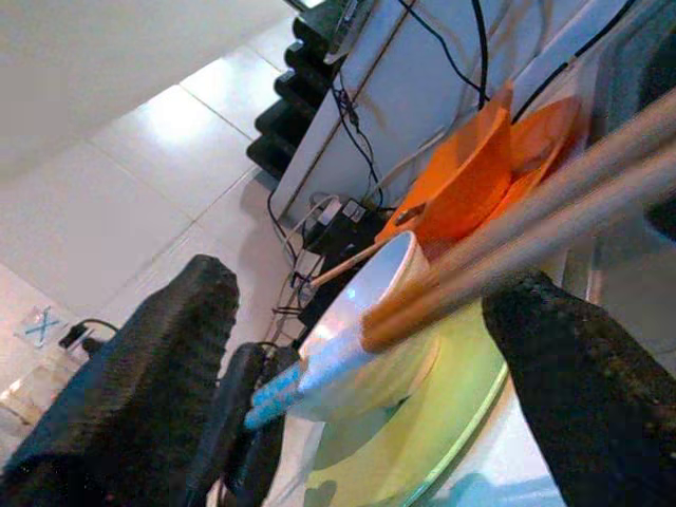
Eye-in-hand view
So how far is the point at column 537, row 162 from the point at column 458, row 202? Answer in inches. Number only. 3.1
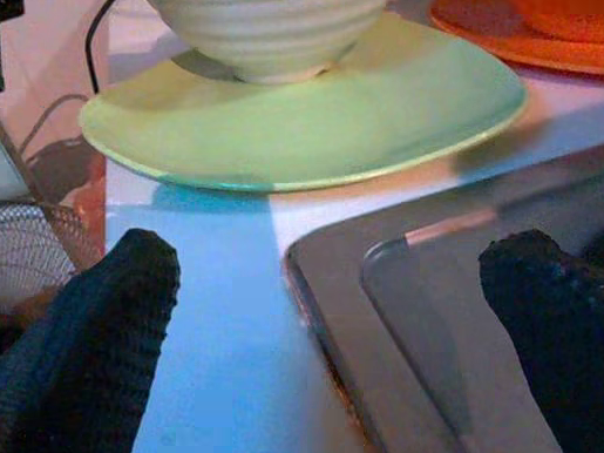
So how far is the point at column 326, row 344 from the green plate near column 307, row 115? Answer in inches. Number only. 5.2
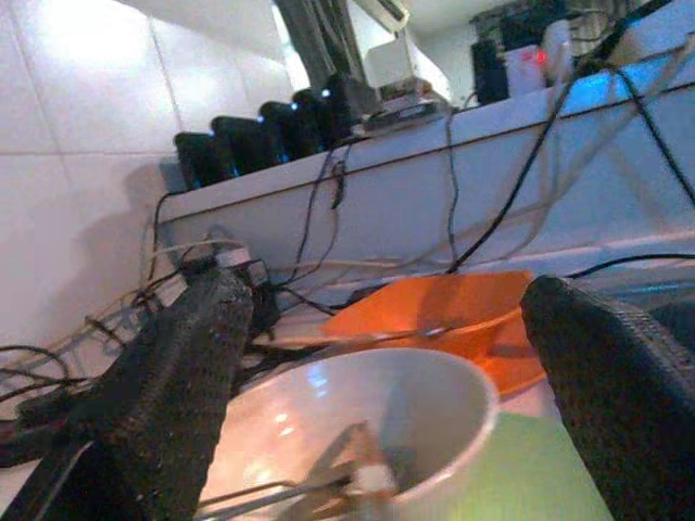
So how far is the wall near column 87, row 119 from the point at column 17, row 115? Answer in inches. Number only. 3.9
